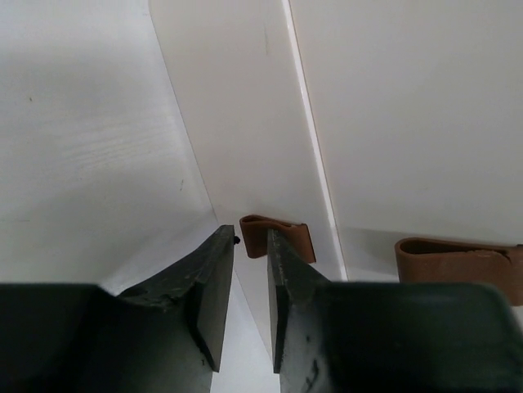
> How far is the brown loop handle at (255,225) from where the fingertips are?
That's about 6 millimetres.
